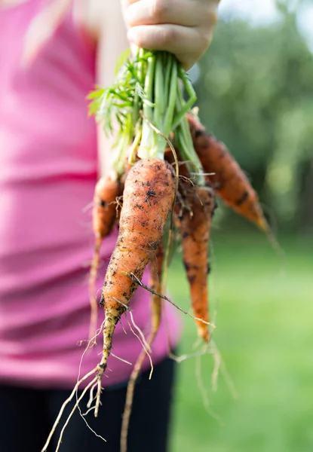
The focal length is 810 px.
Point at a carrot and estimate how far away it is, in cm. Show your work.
Location: (136, 239)
Endpoints: (99, 380), (158, 160)
Apparent size = √((158 − 99)² + (380 − 160)²) = 228 px
True size ≈ 17.0 cm
Distance from the camera = focal length × true size ÷ apparent size = 810 × 17.0 ÷ 228 = 60.4 cm
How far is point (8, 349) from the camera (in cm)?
68.8
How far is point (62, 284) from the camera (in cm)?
69.7
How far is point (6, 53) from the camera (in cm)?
72.3
